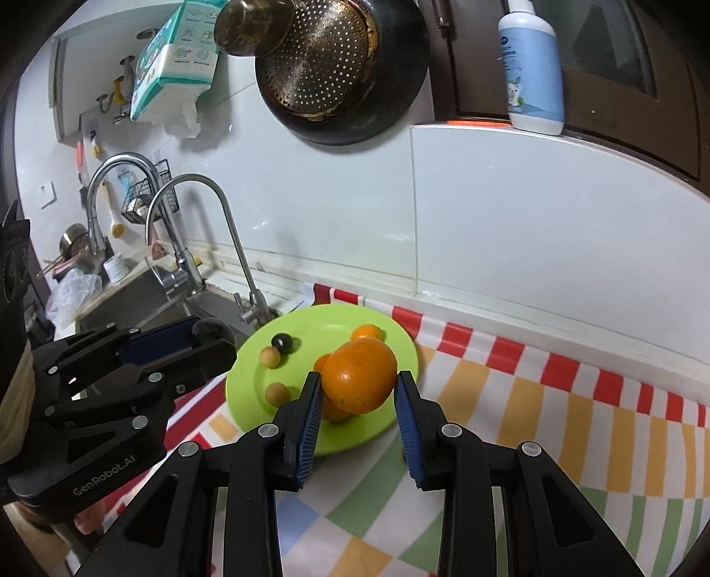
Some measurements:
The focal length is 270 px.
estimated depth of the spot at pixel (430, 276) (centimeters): 32.1
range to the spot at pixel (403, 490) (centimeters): 18.7
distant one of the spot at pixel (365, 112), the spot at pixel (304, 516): spot at pixel (365, 112)
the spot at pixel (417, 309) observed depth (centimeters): 33.7
